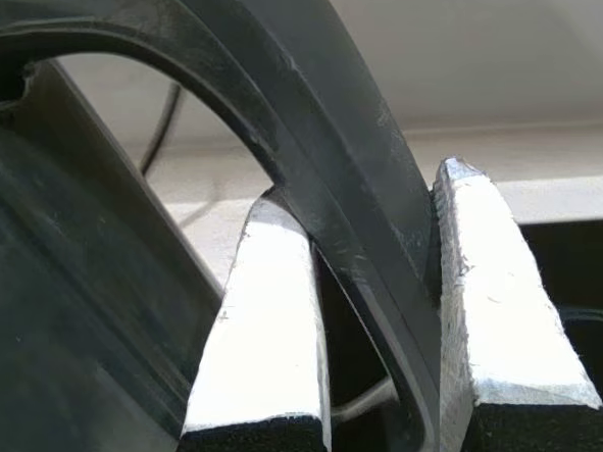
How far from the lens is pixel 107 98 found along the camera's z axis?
500 millimetres

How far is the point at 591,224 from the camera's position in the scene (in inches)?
19.98

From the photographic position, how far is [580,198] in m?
0.528

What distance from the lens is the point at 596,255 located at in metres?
0.484

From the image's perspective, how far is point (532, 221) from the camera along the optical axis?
0.512 metres

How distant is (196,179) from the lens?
1.767 ft

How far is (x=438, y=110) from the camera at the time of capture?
520 mm

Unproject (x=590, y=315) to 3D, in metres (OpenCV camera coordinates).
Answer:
(0.195, 0.061, 0.444)

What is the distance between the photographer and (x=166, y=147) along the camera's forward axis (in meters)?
0.520

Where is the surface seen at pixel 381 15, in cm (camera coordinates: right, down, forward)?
(5.6, -14.6, 46.2)

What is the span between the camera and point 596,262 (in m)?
0.479
